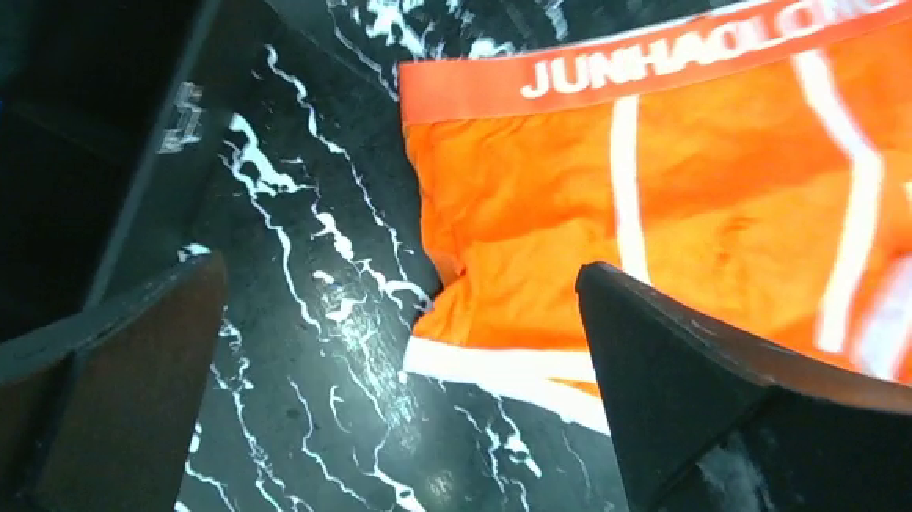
<question>Pushing the underwear seen at (x=721, y=153) from its left side in the image, would it travel toward the middle or the edge of the photo?</question>
<answer>the edge</answer>
<question>If arms enter from the left and right edges of the photo and the nearer arm always does the grasp, should the right arm take the underwear seen at (x=721, y=153)?</question>
<answer>yes</answer>
